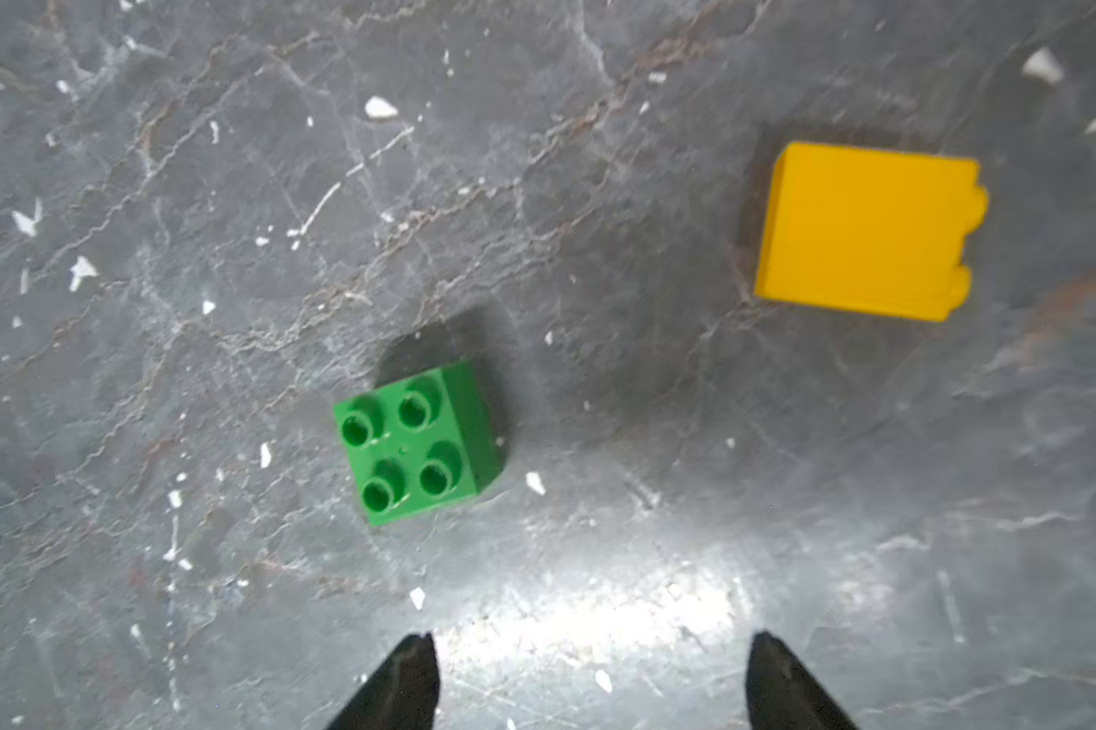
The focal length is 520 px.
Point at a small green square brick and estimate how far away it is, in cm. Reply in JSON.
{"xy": [416, 444], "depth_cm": 12.7}
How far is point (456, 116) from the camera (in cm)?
14.0
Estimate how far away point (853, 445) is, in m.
0.132
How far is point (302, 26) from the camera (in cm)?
14.4
